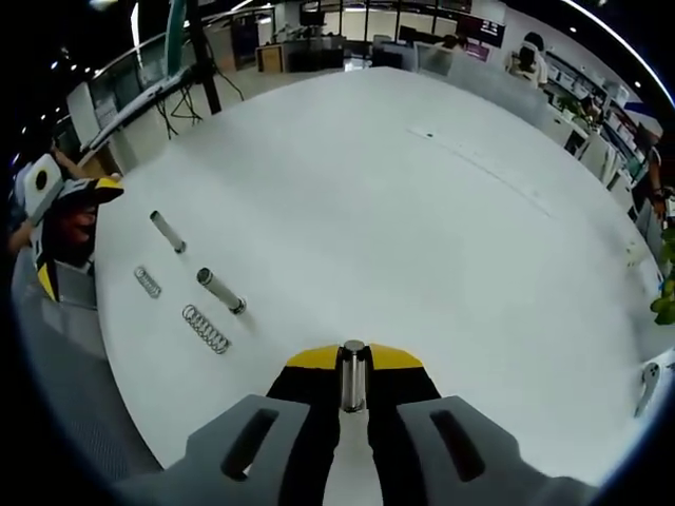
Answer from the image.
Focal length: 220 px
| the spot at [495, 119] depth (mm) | 487 |
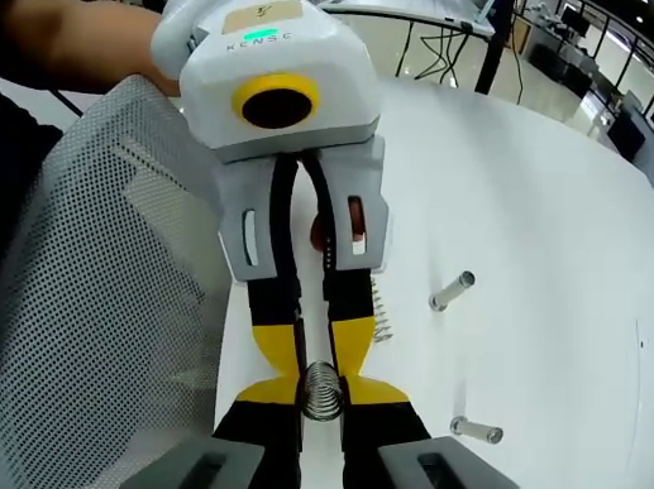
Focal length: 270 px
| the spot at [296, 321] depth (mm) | 122 |
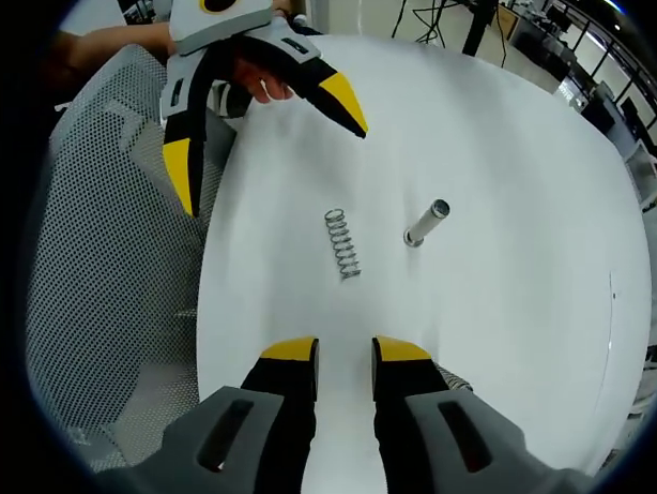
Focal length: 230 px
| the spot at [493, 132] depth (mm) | 204 |
